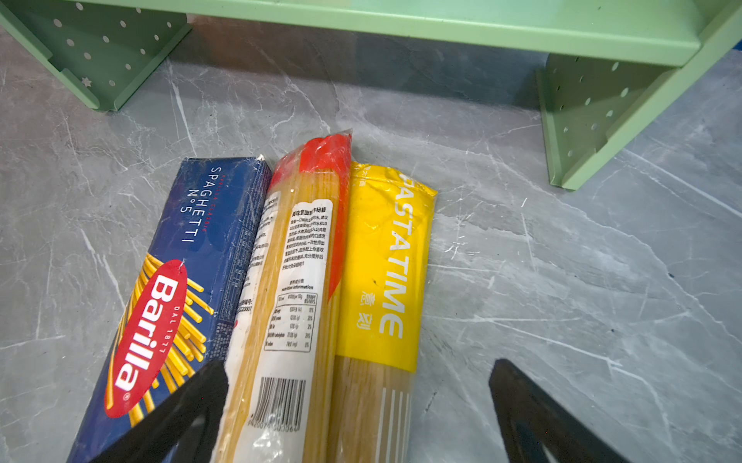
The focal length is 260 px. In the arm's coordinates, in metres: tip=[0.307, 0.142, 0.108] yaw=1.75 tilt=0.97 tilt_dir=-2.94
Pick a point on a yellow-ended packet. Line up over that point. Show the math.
Yellow-ended packet: pixel (392, 203)
Where the gripper would land: (362, 373)
Gap right in the image ≈ 0.024 m
Gap up in the image ≈ 0.112 m
Image right, in the arm's axes = (cos(yaw), sin(yaw)) = (cos(1.75), sin(1.75)) = (-0.178, 0.984)
Image up, in the arm's axes = (-sin(yaw), cos(yaw)) = (-0.984, -0.178)
Move = gap right * image right + gap up * image up = 0.024 * (-0.178, 0.984) + 0.112 * (-0.984, -0.178) = (-0.114, 0.004) m
Target = tip + move = (0.307, 0.142) + (-0.114, 0.004) = (0.193, 0.146) m
Length of the move = sqrt((-0.114)^2 + 0.004^2) = 0.114 m
Lined up before the move (within 0.02 m)? 0.114 >= 0.02, so no
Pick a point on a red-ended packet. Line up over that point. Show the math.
Red-ended packet: pixel (282, 346)
Where the gripper would land: (362, 373)
Gap right in the image ≈ -0.043 m
Gap up in the image ≈ 0.013 m
Image right, in the arm's axes = (cos(yaw), sin(yaw)) = (cos(1.75), sin(1.75)) = (-0.178, 0.984)
Image up, in the arm's axes = (-sin(yaw), cos(yaw)) = (-0.984, -0.178)
Move = gap right * image right + gap up * image up = -0.043 * (-0.178, 0.984) + 0.013 * (-0.984, -0.178) = (-0.005, -0.045) m
Target = tip + move = (0.307, 0.142) + (-0.005, -0.045) = (0.302, 0.097) m
Length of the move = sqrt((-0.005)^2 + (-0.045)^2) = 0.045 m
Lined up before the move (within 0.02 m)? 0.045 >= 0.02, so no
